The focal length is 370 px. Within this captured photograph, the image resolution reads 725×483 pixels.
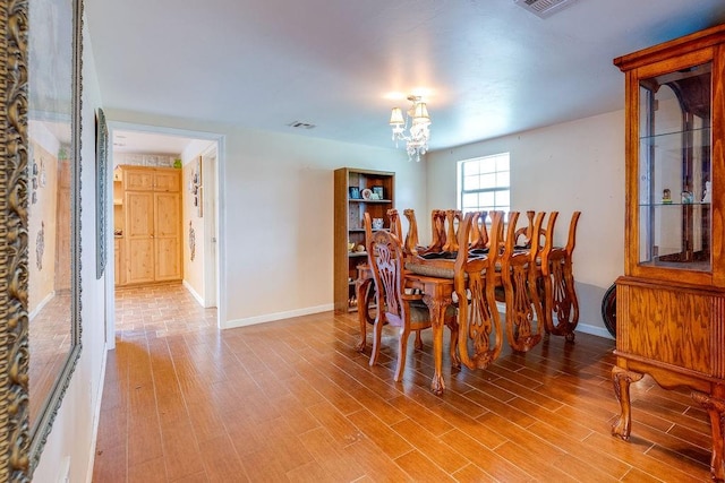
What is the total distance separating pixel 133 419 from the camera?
2.40 meters

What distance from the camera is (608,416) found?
2.39 metres

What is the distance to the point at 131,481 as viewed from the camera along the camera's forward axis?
1840 mm

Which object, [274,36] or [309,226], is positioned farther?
[309,226]

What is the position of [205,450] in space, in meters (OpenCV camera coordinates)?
(-0.87, 1.17, 2.08)

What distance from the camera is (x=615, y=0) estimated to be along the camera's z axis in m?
1.91

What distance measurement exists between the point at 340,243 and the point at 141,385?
2.86 m

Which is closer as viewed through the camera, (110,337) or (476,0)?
(476,0)

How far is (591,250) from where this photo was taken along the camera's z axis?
4.13m

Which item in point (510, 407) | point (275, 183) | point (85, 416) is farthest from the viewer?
point (275, 183)

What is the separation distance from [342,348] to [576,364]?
211 centimetres

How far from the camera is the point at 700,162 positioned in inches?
77.9

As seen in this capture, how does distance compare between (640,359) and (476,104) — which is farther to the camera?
(476,104)

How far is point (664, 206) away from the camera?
2.13 meters

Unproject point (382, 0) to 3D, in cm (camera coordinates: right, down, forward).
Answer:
(10, -122, 189)

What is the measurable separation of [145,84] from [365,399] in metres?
3.01

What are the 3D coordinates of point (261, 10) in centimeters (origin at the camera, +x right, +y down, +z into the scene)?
(-54, -122, 197)

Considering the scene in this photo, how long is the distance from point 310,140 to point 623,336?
408cm

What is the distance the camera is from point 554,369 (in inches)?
125

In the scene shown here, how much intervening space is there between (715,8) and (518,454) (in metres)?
2.61

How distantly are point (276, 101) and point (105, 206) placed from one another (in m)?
1.88

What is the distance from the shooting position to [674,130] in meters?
2.11

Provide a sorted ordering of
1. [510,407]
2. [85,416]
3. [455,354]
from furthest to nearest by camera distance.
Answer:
1. [455,354]
2. [510,407]
3. [85,416]
